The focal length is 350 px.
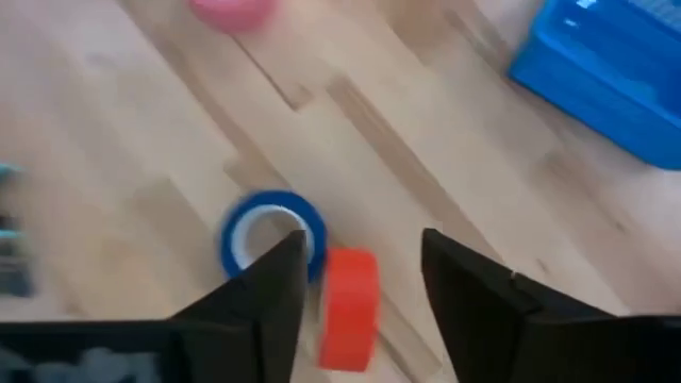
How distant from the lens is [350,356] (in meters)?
0.160

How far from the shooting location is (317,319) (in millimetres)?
213

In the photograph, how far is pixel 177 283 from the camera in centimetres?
21.1

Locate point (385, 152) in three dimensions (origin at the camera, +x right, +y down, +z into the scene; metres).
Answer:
(0.030, -0.026, 0.226)

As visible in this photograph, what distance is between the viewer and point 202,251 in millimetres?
214

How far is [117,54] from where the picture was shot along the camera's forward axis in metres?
0.224

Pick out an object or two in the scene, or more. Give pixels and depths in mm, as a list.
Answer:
- blue tape roll (270,234): 215 mm
- red tape roll (349,306): 159 mm

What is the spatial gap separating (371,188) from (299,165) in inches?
1.92

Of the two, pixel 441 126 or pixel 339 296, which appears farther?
pixel 441 126

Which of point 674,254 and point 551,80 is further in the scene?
point 674,254

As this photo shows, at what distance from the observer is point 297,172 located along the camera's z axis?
0.221 m

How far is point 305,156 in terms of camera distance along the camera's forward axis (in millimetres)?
223

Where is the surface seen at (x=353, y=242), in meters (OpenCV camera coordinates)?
(0.009, 0.032, 0.219)

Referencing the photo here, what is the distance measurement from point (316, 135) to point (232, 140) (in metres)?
0.054

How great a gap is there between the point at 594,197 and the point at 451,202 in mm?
99

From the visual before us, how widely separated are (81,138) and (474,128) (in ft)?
0.837

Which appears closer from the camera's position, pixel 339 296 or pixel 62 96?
pixel 339 296

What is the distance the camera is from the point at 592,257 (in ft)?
0.752
